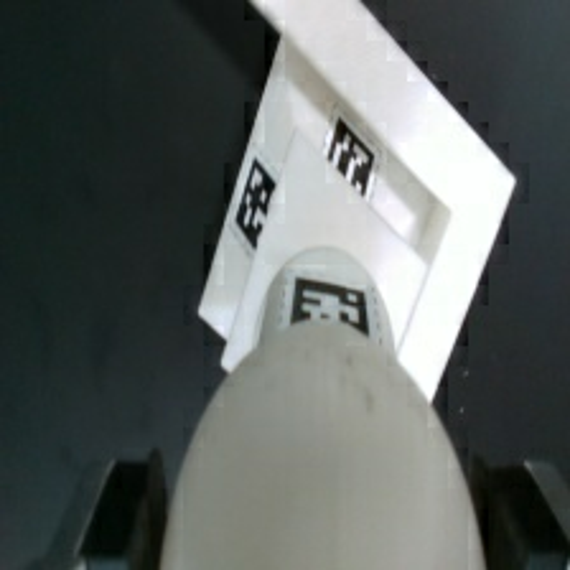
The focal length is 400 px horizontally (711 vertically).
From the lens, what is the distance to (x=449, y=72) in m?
0.194

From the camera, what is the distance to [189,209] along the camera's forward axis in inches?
8.01

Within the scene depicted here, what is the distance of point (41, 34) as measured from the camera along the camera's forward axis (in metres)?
0.192

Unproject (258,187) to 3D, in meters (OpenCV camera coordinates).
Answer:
(-0.014, -0.024, 0.187)

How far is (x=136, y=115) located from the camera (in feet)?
0.648

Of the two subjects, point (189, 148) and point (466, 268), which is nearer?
point (466, 268)

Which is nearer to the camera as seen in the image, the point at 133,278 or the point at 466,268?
the point at 466,268

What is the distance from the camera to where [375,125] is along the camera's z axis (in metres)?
0.167

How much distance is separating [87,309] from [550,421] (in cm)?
24.9

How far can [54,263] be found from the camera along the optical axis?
207 mm

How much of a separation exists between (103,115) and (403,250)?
5.82 inches

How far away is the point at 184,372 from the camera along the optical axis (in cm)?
21.5

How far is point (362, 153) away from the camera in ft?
0.606

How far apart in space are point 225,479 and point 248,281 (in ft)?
0.264

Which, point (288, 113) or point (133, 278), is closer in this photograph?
point (288, 113)

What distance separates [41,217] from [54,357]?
4.2cm

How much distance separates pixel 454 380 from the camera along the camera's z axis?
0.704ft

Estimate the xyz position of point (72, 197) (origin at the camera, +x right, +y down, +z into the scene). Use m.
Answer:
(-0.109, -0.023, 0.203)

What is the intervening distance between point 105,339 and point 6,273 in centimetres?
5.4

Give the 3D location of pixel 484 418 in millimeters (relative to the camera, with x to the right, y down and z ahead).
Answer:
(105, 42, 217)

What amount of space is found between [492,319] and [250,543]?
0.607ft
